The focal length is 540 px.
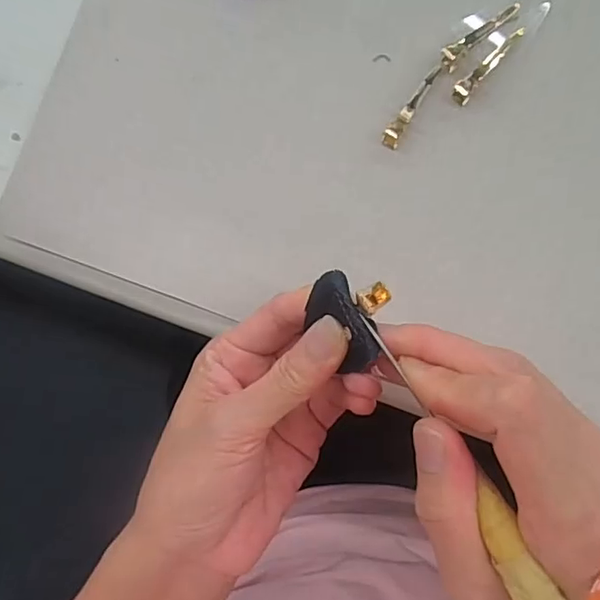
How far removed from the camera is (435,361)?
18.6 centimetres

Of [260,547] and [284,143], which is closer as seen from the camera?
[260,547]

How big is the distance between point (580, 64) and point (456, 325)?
0.137 metres

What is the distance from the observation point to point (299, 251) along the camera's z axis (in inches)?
10.60

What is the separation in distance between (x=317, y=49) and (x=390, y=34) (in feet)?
0.119

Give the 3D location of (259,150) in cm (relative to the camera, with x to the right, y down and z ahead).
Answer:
(-2.0, -7.4, 27.7)

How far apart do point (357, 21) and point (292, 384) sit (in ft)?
0.601

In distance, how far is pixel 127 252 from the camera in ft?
0.905

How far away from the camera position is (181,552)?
0.217 metres

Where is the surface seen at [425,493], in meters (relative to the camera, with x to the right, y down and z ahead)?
(0.042, 0.064, 0.174)

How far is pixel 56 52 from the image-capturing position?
290 millimetres

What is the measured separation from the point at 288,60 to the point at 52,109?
0.392 feet

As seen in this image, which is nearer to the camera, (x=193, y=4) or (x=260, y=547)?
(x=260, y=547)

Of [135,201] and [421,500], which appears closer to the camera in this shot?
[421,500]

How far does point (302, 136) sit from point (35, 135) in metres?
0.131

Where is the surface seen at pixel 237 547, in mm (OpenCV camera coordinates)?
(-26, 105, 228)

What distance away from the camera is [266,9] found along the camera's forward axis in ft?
0.914

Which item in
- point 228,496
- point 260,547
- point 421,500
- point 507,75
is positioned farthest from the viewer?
point 507,75

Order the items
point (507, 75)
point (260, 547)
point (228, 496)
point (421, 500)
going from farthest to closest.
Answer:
point (507, 75) > point (260, 547) > point (228, 496) > point (421, 500)

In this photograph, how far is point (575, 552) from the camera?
0.489ft

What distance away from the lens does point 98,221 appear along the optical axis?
0.914 feet

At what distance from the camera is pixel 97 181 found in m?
0.280

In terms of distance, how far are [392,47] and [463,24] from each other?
3.5 cm
